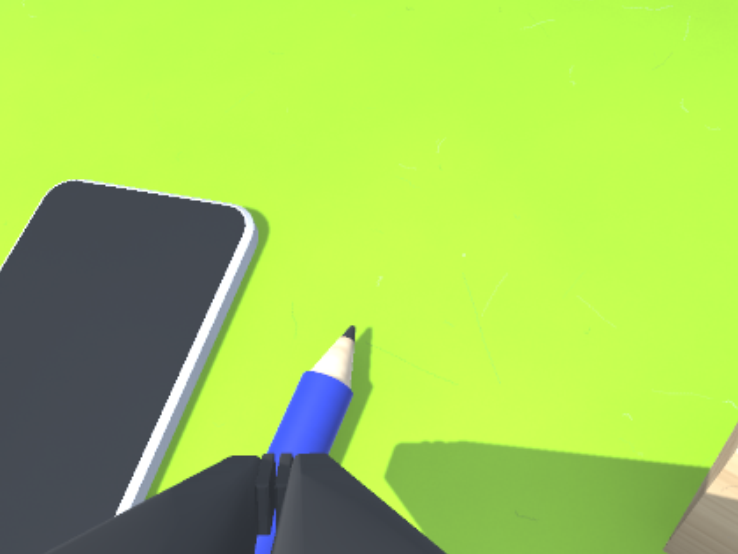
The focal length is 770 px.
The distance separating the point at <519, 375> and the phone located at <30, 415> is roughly 127 mm.
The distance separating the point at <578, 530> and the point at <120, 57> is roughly 224 mm.
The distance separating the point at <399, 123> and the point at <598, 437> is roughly 115 mm.
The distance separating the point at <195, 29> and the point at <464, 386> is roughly 172 mm.
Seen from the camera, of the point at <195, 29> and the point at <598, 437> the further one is the point at <195, 29>.
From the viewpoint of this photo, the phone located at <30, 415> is 199 mm away.
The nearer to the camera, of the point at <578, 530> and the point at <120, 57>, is the point at <578, 530>.
